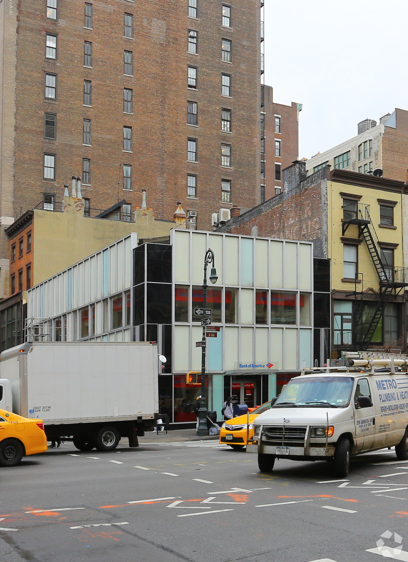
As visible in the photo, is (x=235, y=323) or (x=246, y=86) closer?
(x=235, y=323)

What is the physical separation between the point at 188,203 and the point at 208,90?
43.5 ft

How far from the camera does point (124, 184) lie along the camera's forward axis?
64500mm

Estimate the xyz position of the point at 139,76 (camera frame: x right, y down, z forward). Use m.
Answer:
(-6.63, -21.06, 66.50)

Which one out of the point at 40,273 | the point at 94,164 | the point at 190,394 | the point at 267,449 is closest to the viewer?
the point at 267,449

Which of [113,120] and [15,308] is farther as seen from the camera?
[113,120]

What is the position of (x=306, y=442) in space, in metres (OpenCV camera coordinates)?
(1.93, 3.04, 12.12)

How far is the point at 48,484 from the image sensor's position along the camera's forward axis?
12617 millimetres

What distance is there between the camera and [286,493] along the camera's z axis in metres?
10.9

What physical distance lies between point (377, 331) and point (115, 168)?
3498cm

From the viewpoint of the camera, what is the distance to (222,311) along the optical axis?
110ft

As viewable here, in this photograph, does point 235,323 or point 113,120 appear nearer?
point 235,323

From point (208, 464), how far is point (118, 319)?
1942 centimetres

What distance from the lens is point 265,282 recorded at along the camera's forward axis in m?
35.1

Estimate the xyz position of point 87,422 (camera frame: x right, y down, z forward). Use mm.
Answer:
(-3620, 4382, 20000)

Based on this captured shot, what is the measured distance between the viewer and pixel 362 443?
1316cm

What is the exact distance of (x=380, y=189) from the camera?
132ft

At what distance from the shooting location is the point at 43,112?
61.6m

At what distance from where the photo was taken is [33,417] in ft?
62.6

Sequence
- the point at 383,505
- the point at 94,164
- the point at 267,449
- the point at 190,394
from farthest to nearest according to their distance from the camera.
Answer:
the point at 94,164 → the point at 190,394 → the point at 267,449 → the point at 383,505

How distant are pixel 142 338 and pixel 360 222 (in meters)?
15.2

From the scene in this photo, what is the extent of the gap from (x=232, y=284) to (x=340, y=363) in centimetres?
1912

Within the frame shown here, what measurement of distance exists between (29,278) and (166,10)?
35.1 m
